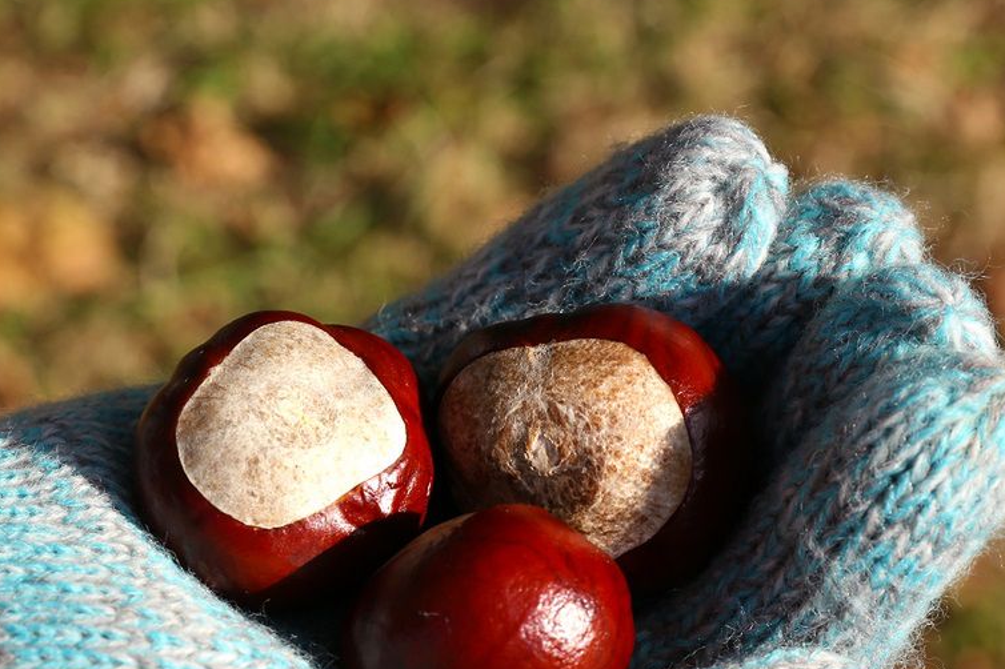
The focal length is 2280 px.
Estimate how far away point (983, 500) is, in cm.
25.5
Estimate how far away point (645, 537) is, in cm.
27.6
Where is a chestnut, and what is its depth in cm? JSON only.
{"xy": [599, 431], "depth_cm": 27.5}
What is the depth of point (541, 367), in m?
0.277
